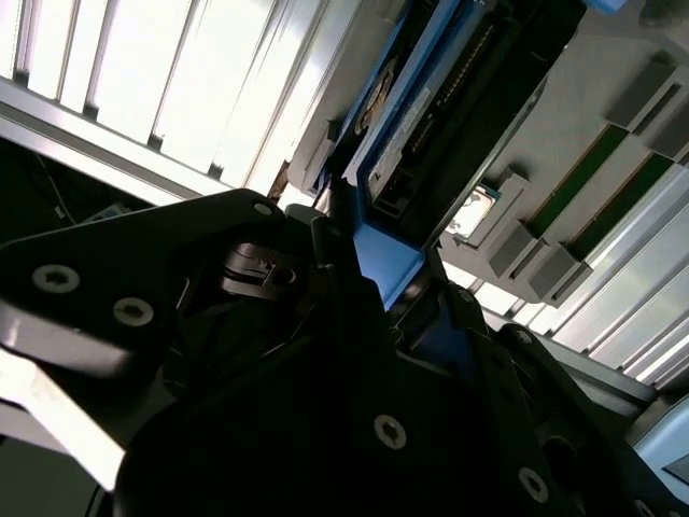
Along the viewing direction, how far away is point (571, 151)? -> 0.255 m
Can you measure point (445, 259) to point (614, 396)? -> 0.225 m
Please compute the straight-line distance between point (571, 151) and point (278, 135). -> 0.178 m
